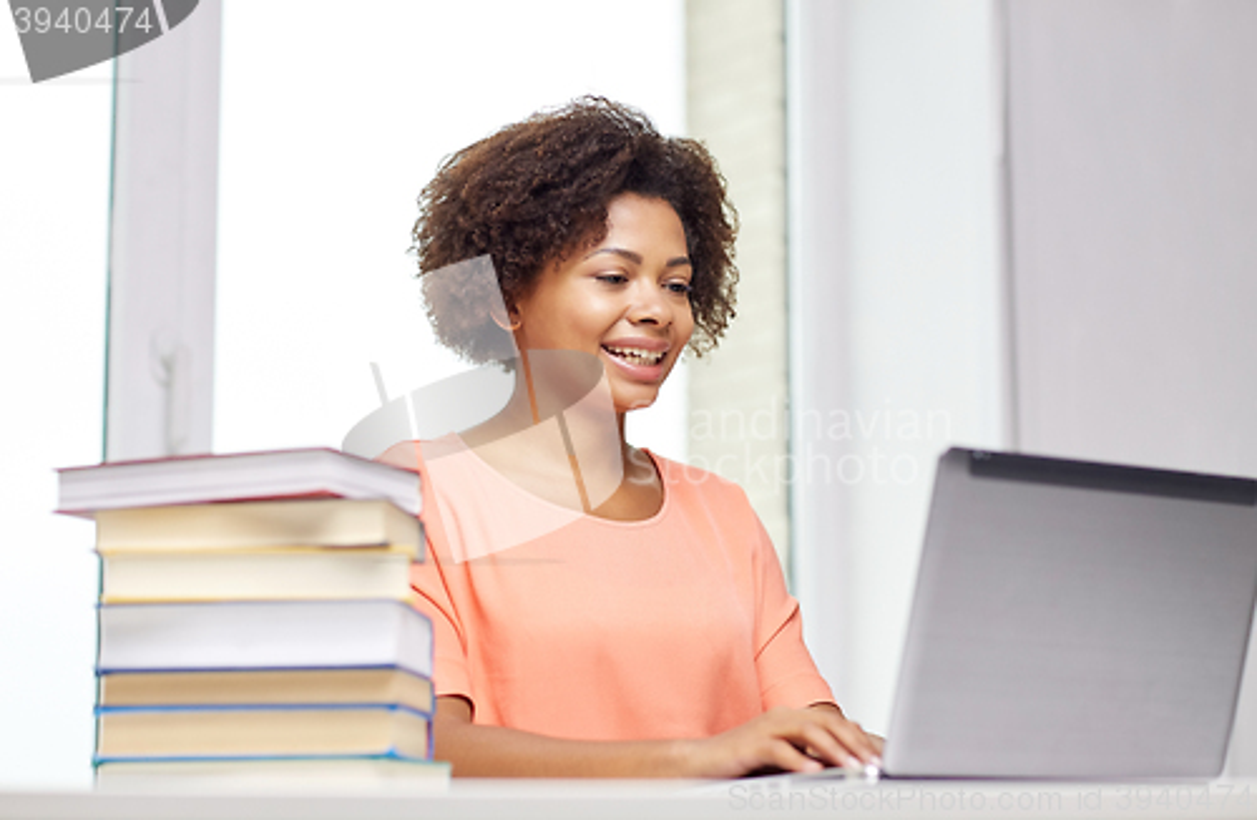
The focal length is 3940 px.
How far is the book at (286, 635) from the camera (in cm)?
261.7
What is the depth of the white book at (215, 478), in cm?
265.3
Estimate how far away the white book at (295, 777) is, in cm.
260.2
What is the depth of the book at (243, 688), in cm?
261.3
